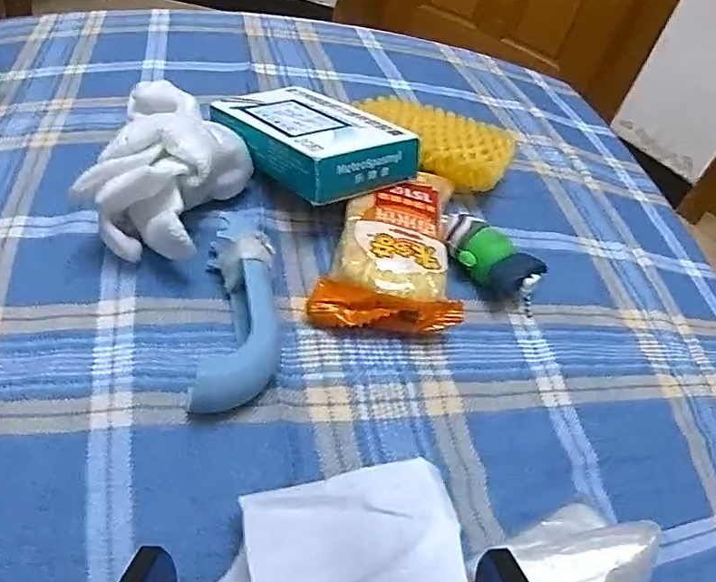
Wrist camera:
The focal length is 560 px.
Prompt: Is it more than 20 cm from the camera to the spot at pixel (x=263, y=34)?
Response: Yes

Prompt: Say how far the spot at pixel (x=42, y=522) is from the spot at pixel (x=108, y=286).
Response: 8.5 cm

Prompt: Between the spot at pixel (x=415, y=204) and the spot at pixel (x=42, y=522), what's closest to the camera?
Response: The spot at pixel (x=42, y=522)

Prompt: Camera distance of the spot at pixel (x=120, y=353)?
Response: 16.2 cm

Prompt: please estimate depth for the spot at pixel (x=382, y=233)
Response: 19.7 cm

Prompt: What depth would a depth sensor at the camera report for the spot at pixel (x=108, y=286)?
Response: 17.9 cm

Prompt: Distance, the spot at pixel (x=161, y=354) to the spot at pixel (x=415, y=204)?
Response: 11.1 cm

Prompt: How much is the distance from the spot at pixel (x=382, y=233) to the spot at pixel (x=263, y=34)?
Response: 24.5 cm

